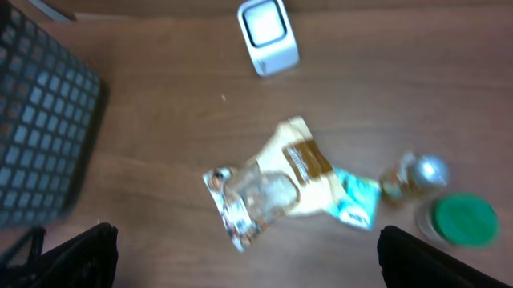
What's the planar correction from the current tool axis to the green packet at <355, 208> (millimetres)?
Right by 157 millimetres; down by 191 millimetres
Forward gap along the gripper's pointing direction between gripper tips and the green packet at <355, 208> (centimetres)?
25.6 centimetres
